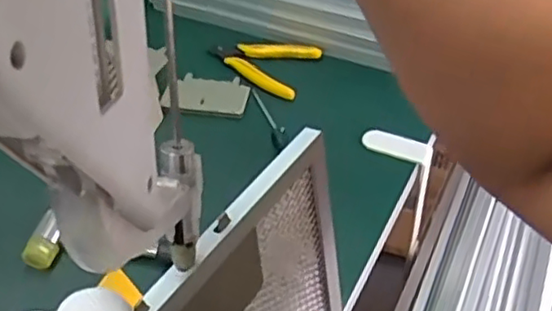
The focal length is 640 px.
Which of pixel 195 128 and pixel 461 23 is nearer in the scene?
pixel 461 23

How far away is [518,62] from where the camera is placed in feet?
0.78

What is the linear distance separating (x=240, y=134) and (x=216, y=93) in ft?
0.19

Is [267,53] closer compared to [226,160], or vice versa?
[226,160]

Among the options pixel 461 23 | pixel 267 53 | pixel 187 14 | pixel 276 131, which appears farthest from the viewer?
pixel 187 14

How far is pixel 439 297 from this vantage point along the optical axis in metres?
0.59

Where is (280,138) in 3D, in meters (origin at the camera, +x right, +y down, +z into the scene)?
(0.004, -0.016, 0.596)

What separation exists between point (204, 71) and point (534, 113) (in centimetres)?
48.7

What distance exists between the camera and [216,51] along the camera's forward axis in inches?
27.82

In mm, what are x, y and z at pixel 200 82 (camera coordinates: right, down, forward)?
(-79, -76, 666)

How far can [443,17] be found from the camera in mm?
225

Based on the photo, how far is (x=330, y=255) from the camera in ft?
1.18

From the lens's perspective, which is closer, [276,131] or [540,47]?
[540,47]

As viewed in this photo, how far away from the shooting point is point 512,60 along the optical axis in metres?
0.24

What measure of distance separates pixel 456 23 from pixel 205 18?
0.55 metres

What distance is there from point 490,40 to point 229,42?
0.55 meters

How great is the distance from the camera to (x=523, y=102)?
249mm

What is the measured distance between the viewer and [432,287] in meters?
0.60

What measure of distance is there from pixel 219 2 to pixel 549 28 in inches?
20.87

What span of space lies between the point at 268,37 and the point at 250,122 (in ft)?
0.48

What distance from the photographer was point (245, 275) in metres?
0.29

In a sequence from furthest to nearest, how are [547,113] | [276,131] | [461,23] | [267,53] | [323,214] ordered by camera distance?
[267,53]
[276,131]
[323,214]
[547,113]
[461,23]

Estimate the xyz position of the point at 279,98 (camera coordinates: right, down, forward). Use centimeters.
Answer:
(0.3, -5.8, 65.3)
